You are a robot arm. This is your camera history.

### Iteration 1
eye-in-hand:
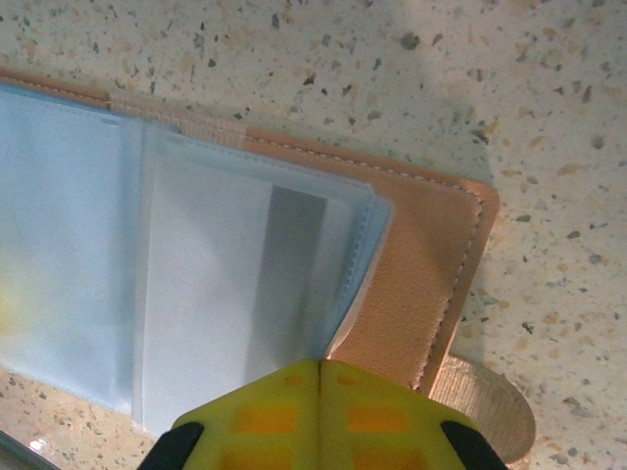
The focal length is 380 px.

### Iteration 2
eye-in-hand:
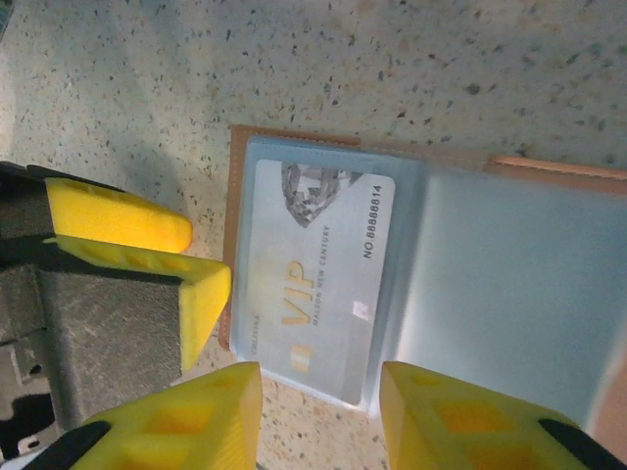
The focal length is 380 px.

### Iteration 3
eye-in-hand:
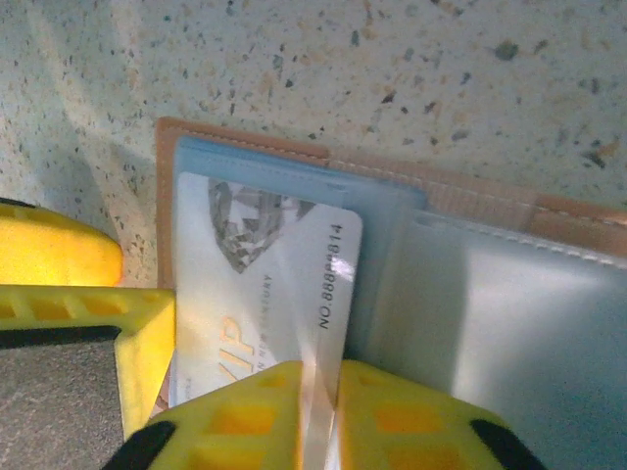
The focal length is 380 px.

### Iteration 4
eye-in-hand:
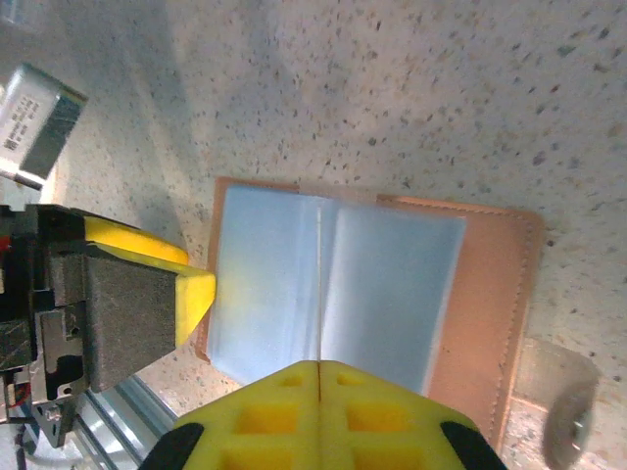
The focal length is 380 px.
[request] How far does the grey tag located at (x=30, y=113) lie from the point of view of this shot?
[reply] roughly 148 mm
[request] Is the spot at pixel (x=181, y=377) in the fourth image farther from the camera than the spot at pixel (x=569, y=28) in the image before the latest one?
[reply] yep
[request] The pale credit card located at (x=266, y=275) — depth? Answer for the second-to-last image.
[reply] roughly 94 mm
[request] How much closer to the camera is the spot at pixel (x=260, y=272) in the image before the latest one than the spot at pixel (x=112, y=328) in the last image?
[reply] 60 mm
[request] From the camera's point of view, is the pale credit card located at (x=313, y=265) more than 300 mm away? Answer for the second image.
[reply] nope
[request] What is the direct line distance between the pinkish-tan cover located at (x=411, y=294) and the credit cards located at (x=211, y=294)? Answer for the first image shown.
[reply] roughly 52 mm
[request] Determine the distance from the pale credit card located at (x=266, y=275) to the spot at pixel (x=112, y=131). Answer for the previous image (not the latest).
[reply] roughly 84 mm
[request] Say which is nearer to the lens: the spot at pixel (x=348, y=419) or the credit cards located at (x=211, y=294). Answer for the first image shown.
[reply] the spot at pixel (x=348, y=419)
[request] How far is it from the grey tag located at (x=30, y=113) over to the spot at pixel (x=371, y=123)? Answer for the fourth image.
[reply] roughly 136 mm
